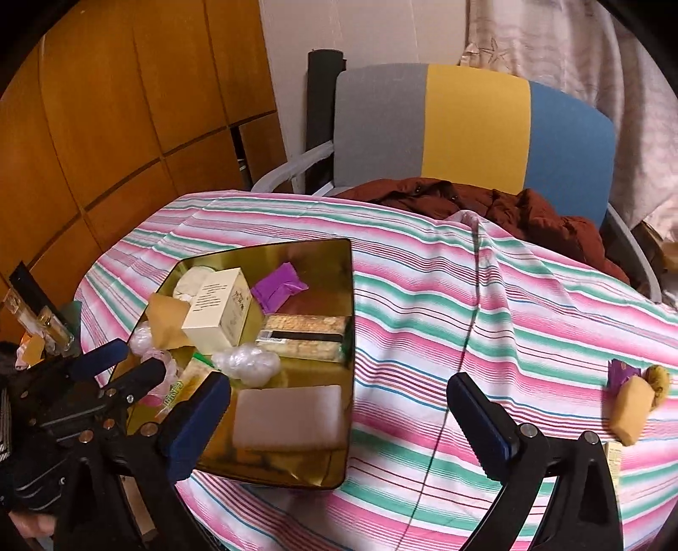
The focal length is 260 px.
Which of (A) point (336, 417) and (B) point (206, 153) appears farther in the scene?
(B) point (206, 153)

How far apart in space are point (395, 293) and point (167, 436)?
0.297 metres

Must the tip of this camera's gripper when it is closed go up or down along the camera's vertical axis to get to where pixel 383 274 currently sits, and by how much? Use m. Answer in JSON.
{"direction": "up", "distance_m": 0.066}

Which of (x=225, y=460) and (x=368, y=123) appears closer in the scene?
(x=225, y=460)

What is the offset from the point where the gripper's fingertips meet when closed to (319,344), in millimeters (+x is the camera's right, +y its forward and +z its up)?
(-19, 125, -11)

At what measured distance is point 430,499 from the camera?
6.03 inches

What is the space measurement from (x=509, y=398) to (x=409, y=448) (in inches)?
4.36

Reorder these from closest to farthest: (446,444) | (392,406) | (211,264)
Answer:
1. (446,444)
2. (392,406)
3. (211,264)

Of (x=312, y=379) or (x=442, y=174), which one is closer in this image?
(x=312, y=379)

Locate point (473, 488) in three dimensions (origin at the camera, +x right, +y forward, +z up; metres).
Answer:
(0.114, 0.152, -0.161)

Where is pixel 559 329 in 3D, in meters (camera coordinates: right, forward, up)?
(0.290, 0.247, -0.043)

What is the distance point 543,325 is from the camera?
0.841ft

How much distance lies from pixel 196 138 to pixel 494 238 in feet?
3.778

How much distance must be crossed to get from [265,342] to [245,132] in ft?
4.046

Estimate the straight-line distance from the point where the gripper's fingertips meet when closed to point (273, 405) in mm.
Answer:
113

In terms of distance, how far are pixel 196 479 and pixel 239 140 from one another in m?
1.342

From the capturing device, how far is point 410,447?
0.621 feet

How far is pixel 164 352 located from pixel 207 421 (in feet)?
0.771

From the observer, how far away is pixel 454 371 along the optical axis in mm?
236

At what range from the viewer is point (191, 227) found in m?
0.547

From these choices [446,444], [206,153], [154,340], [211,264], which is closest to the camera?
[446,444]

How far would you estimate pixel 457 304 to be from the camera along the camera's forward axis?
293mm

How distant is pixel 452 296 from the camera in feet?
0.986

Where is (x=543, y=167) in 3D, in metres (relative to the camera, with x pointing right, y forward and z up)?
(0.698, 0.593, 0.438)

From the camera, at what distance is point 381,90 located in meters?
0.743

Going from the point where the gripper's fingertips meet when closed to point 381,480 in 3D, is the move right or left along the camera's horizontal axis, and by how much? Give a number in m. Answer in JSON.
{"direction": "right", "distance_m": 0.034}

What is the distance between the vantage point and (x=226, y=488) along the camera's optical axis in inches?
6.78
